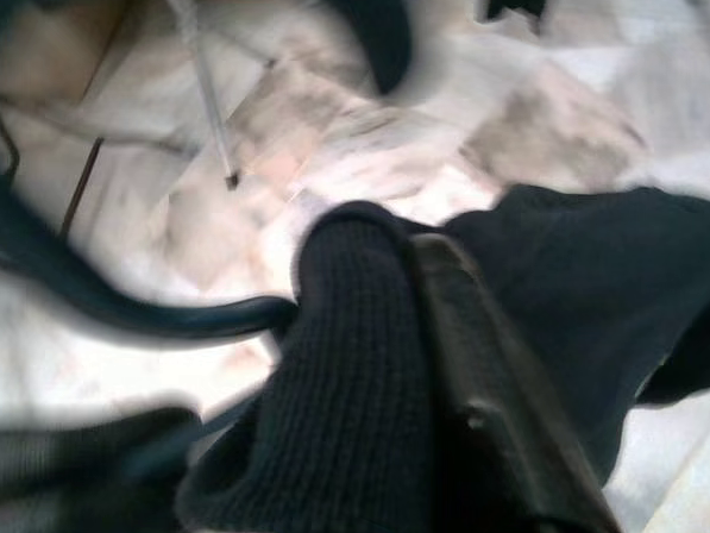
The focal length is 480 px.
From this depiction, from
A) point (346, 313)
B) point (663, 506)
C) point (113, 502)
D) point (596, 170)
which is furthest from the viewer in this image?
point (596, 170)

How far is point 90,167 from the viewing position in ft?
3.610

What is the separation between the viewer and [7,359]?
3.483ft

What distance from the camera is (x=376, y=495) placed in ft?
0.198

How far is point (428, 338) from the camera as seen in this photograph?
0.062 meters

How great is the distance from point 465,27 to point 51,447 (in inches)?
48.48

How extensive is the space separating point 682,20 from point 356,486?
4.135 ft

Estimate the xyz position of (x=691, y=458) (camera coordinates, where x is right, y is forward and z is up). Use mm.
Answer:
(476, 677, -271)

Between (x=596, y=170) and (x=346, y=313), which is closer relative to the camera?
(x=346, y=313)

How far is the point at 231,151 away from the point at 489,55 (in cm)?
63.5

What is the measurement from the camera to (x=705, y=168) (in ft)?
2.724

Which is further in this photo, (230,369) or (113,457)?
(230,369)

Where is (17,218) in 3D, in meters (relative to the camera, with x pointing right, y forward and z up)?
(-0.067, 0.094, 0.010)

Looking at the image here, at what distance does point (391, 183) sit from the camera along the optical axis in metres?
0.971

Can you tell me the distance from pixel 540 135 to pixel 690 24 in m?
0.396

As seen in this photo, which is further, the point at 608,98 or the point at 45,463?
the point at 608,98

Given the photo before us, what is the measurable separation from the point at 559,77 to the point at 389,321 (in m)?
1.099

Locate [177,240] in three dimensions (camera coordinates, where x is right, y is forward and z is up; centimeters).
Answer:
(-39.7, 106.8, 5.7)

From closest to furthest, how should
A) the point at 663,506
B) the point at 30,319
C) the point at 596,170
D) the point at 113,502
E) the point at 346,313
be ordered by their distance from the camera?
the point at 346,313
the point at 113,502
the point at 663,506
the point at 596,170
the point at 30,319

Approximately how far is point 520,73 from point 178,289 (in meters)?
0.864

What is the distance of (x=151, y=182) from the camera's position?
1.172m

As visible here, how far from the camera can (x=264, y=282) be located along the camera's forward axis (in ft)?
3.117

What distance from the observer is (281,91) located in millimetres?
1188
